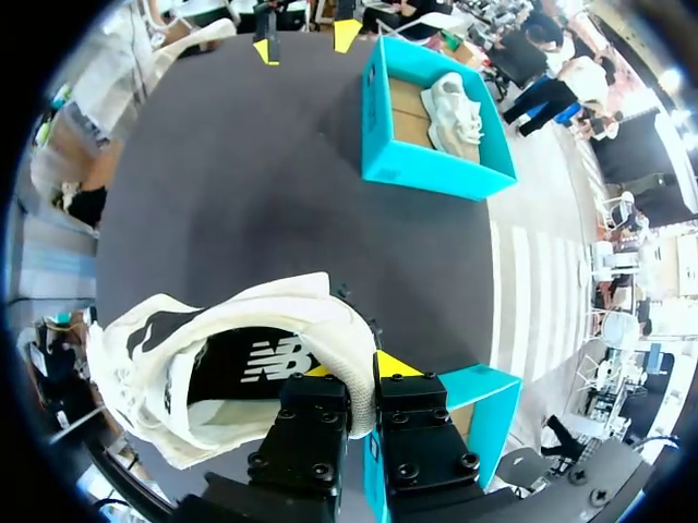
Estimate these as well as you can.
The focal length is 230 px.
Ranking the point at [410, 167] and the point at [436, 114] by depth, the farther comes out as the point at [436, 114].
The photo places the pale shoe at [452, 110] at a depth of forty centimetres.
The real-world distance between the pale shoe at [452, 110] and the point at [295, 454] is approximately fifty-nine centimetres.
